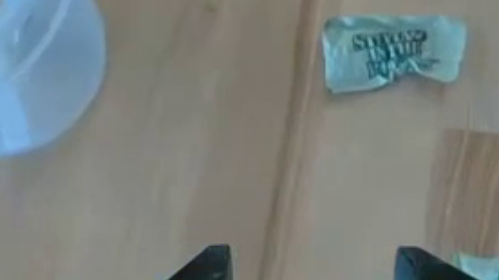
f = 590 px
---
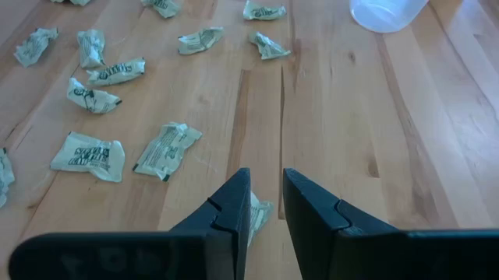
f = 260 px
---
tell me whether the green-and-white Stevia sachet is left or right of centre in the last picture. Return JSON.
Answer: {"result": "left"}
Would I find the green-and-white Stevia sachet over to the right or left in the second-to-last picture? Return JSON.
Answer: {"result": "right"}
